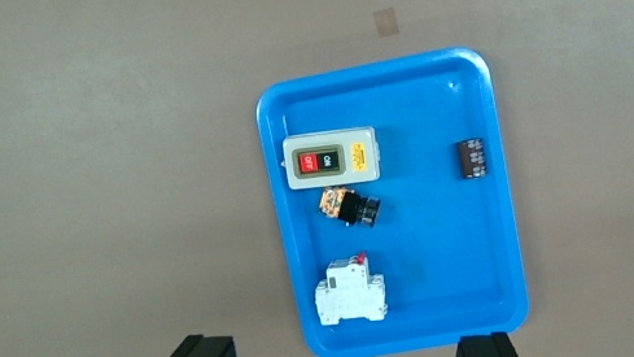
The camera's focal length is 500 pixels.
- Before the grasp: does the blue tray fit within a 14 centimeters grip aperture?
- no
